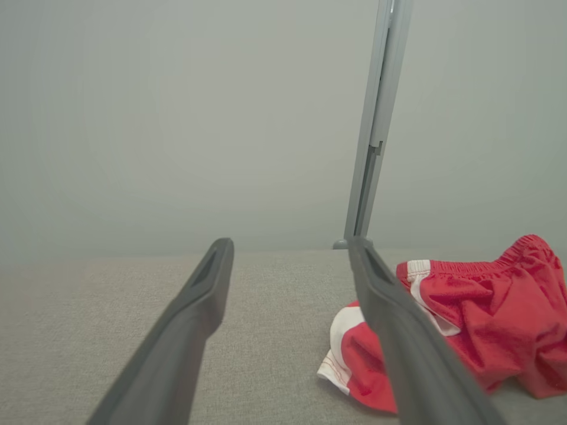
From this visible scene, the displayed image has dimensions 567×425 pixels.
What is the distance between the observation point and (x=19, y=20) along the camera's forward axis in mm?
482

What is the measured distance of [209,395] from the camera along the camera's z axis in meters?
0.221

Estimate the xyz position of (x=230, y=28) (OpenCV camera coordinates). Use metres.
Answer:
(-0.101, -0.350, 0.549)

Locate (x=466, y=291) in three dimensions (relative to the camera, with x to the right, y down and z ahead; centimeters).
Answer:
(15.8, 6.9, 24.7)

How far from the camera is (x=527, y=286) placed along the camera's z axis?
0.233 metres

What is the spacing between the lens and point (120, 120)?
57.5 centimetres

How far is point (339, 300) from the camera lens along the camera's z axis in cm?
32.7

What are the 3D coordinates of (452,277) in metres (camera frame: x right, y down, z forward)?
(0.157, 0.061, 0.268)

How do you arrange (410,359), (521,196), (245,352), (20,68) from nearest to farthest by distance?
(410,359)
(245,352)
(20,68)
(521,196)

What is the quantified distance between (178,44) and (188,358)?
615 mm

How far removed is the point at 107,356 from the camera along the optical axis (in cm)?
24.9

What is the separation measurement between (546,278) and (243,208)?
0.562m

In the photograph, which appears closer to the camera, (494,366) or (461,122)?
(494,366)

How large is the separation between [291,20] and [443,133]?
44.7cm

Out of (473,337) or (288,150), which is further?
(288,150)

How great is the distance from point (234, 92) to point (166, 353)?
60.2 cm

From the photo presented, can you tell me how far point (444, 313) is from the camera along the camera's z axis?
9.75 inches

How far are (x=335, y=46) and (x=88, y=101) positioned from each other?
0.495 metres

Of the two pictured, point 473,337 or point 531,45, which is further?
point 531,45

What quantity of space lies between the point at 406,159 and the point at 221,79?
47.5 cm

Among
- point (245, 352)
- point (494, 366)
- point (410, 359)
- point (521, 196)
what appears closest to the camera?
point (410, 359)

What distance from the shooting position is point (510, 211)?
0.819 meters

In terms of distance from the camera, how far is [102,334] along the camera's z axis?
0.272 metres
